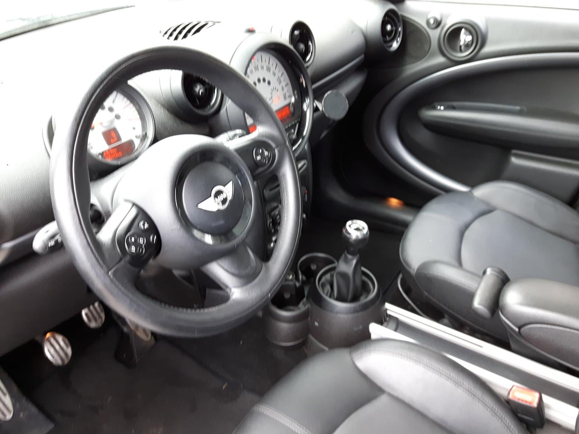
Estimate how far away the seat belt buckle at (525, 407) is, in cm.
87.9
